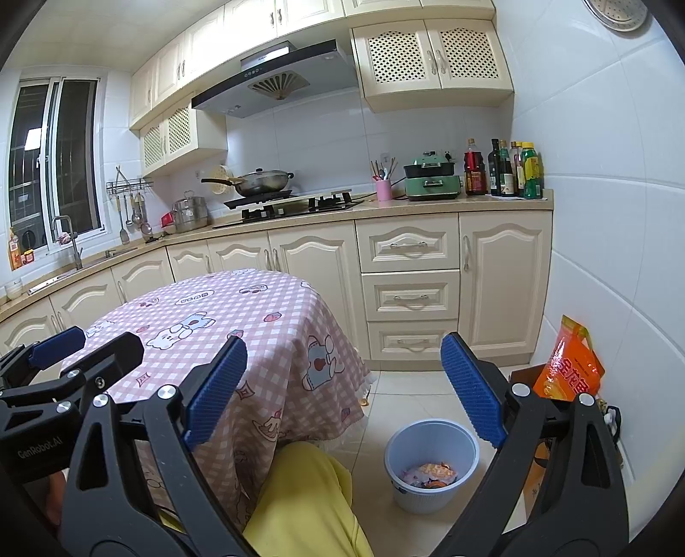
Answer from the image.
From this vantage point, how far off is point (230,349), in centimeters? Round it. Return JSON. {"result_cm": 10}
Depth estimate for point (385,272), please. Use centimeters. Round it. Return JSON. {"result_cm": 106}
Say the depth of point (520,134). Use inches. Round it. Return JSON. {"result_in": 37}
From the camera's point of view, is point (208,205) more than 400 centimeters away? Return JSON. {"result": false}
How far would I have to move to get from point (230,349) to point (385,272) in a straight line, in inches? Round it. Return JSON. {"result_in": 39}
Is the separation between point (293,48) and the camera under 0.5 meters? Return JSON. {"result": false}
